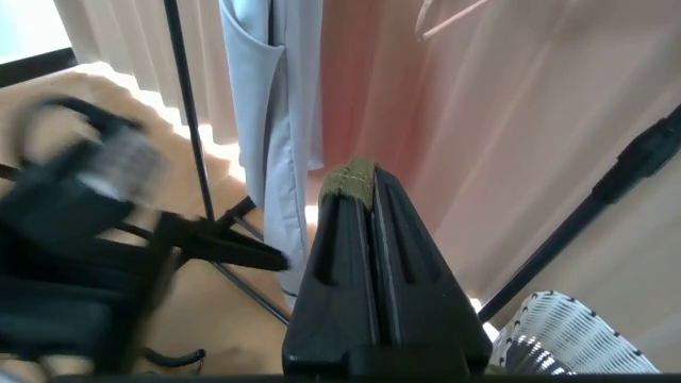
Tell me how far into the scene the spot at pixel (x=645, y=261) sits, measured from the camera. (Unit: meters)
0.674 m

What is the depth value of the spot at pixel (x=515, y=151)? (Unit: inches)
27.0 in

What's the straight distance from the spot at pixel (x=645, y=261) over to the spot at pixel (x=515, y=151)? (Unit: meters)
0.334 m

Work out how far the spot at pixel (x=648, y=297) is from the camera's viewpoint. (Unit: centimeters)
71.4 cm

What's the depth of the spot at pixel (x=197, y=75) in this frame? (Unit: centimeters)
102.2 cm

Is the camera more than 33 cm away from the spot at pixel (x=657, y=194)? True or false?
true

